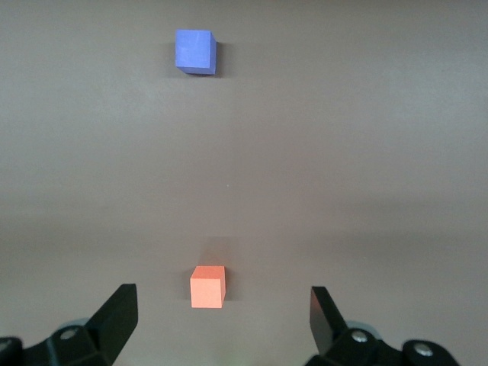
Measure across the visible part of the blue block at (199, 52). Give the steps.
Physical size ≈ 7.0 cm
Edge pixels: (175, 52), (216, 52)
Apparent size = 216 - 175 = 41 px
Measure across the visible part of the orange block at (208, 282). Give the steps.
Physical size ≈ 8.1 cm
Edge pixels: (208, 266), (208, 307)
Apparent size = 307 - 266 = 41 px
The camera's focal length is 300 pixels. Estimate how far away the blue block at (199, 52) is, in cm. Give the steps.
Distance = focal length × physical size / apparent size = 300 × 7.0 / 41 = 51.2 cm
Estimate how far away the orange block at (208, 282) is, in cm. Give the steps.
Distance = focal length × physical size / apparent size = 300 × 8.1 / 41 = 59.3 cm
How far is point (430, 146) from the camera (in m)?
0.564
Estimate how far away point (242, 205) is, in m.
0.604
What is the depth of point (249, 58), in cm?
55.0
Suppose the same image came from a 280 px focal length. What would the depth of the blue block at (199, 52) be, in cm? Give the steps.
Distance = focal length × physical size / apparent size = 280 × 7.0 / 41 = 47.8 cm
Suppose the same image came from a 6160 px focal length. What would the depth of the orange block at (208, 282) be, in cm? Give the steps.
Distance = focal length × physical size / apparent size = 6160 × 8.1 / 41 = 1217.0 cm
